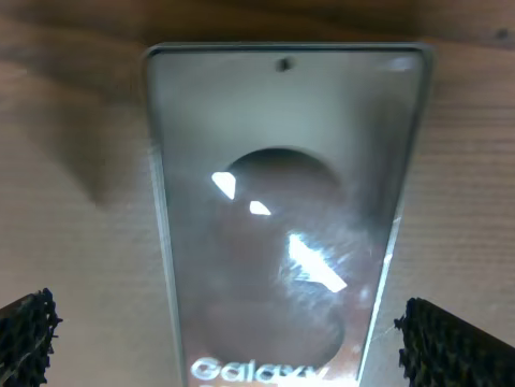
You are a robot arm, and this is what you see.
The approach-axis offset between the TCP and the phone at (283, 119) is 1 in.
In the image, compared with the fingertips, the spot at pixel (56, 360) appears lower.
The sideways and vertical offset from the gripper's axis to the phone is 1 in right and 2 in up.
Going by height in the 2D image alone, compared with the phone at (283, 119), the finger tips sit lower.
